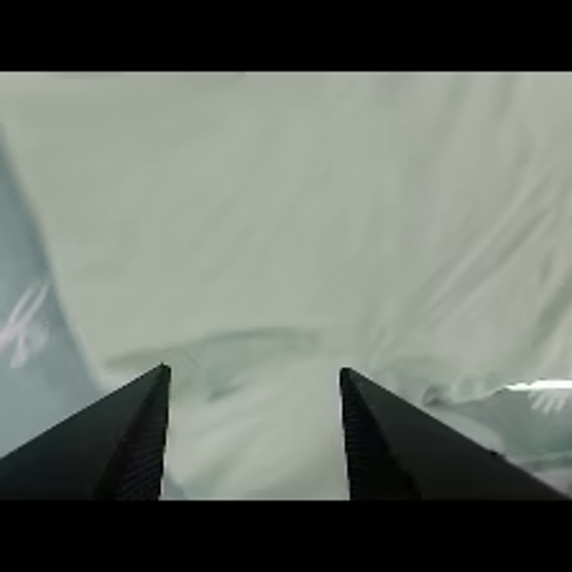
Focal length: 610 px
- The surface at (266, 356) is how far from the camera?
- 34.5 cm
- What distance separates the surface at (190, 243) from the camera?
- 29.1 cm
- Estimate the distance between the camera and the surface at (351, 213).
- 33.4 cm
- Does the surface at (39, 146) lie farther from the camera than the surface at (218, 208)? Answer yes or no.
- no
- Estimate the distance that separates the surface at (190, 243) and the surface at (266, 356).
- 8.8 cm
- What's the z-distance of the surface at (491, 417) from the camera?
- 49.4 cm
